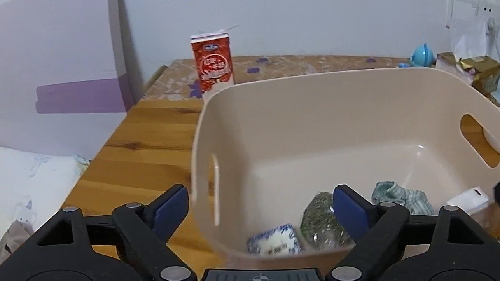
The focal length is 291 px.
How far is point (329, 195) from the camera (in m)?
0.28
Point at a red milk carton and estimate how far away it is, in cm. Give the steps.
Pixel: (214, 66)
Endpoints: (196, 69), (231, 62)
Size in pixels = √((231 - 196)² + (69 - 62)²) = 36 px
True size ≈ 5.4 cm
Distance = focal length × true size / size in pixels = 291 × 5.4 / 36 = 43.7 cm
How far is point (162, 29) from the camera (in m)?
0.66
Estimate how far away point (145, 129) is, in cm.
46.0
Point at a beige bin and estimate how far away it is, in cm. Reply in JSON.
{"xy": [359, 91], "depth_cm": 32.5}
